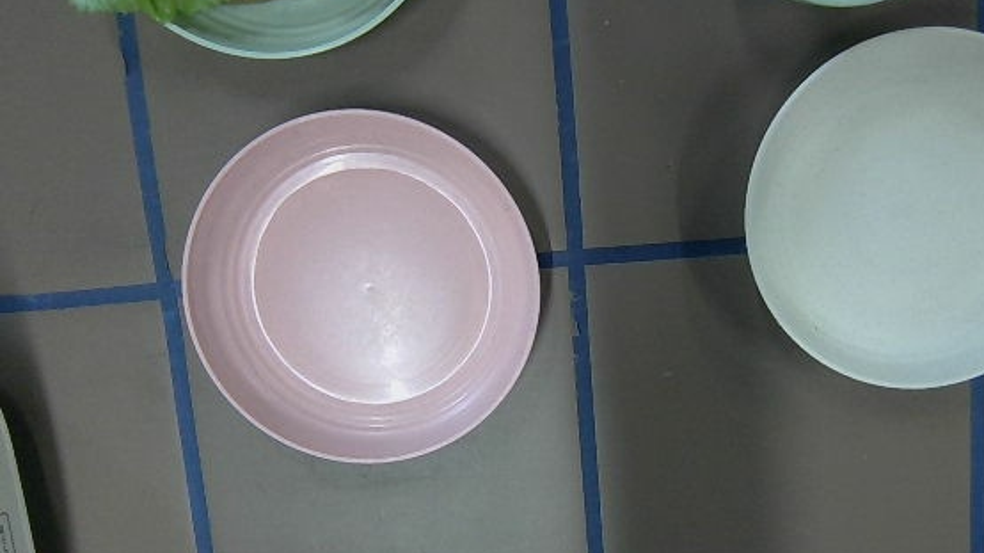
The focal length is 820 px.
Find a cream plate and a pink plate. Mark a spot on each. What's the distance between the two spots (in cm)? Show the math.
Cream plate: at (924, 205), depth ≈ 48.2 cm
Pink plate: at (361, 281), depth ≈ 49.1 cm
Gap in the image plane ≈ 33.5 cm
Depth gap = 49.1 - 48.2 = 0.9 cm
Total distance = √(gap in the image plane² + depth gap²) = √(33.5² + 0.9²) = 33.5 cm
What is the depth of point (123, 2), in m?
0.423
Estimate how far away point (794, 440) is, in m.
0.511
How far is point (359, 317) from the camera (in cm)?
49.5
